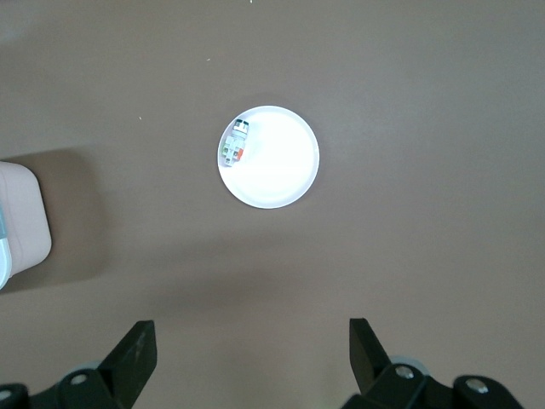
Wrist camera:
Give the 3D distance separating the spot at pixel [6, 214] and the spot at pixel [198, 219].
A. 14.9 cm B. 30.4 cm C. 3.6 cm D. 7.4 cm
B. 30.4 cm
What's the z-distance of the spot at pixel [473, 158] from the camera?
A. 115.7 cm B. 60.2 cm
B. 60.2 cm
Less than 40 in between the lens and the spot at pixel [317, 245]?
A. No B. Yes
B. Yes
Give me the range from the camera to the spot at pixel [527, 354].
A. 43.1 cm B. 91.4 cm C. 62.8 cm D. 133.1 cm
C. 62.8 cm
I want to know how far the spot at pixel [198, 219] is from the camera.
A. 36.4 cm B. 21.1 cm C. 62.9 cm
C. 62.9 cm
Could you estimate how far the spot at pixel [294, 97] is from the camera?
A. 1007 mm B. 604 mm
B. 604 mm
